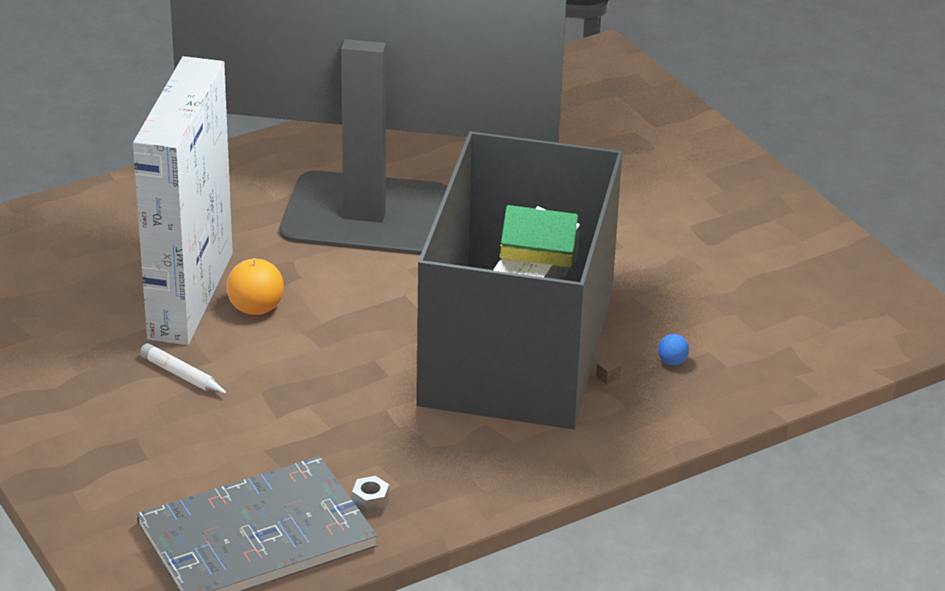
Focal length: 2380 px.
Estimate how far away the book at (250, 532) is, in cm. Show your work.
True size ≈ 23.9 cm
Opposite edges: (160, 561), (352, 500)
Size in the image = √((352 − 160)² + (561 − 500)²) = 201 px
Depth = focal length × true size / size in the image = 2380 × 23.9 / 201 = 283.0 cm
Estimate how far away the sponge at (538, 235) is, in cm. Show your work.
True size ≈ 8.9 cm
Opposite edges: (503, 231), (574, 240)
Size in the image = √((574 − 503)² + (240 − 231)²) = 72 px
Depth = focal length × true size / size in the image = 2380 × 8.9 / 72 = 294.2 cm
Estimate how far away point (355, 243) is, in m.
3.238
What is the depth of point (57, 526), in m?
2.776
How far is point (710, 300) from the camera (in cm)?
316.6
